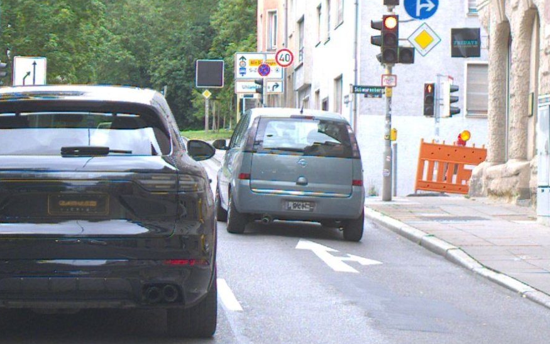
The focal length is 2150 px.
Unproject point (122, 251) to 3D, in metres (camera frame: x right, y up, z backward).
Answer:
(-0.93, -0.48, -13.11)

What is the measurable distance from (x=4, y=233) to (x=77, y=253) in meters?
0.46

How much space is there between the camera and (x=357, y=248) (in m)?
25.0

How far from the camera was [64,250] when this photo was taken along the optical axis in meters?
13.1

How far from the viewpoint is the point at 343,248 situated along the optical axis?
81.0 feet

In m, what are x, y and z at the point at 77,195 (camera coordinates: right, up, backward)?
(-1.20, -0.15, -13.10)

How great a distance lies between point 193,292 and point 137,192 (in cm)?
84

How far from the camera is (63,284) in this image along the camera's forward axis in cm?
1301

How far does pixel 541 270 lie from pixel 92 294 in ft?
33.6

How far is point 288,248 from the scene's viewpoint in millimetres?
24164

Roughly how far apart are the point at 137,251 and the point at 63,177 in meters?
0.64

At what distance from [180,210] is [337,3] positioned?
56.2 meters

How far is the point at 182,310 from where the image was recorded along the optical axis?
13.3 meters

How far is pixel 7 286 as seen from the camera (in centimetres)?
1306

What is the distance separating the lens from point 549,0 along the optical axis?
33.6m

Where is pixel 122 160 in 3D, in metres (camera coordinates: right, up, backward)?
(-0.93, 0.07, -13.15)

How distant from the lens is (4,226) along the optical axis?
13.0 m
